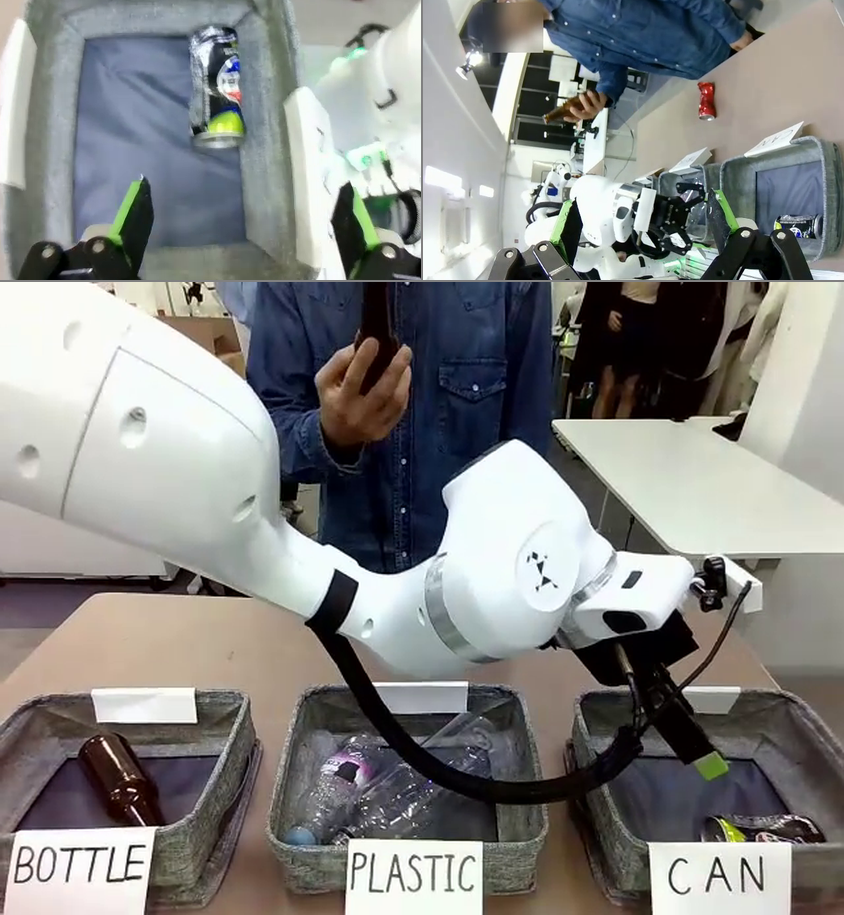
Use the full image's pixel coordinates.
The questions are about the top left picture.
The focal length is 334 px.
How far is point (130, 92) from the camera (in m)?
0.323
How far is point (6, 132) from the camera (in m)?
0.202
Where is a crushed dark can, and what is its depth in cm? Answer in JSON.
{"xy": [215, 93], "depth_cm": 29.3}
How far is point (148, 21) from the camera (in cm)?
33.8
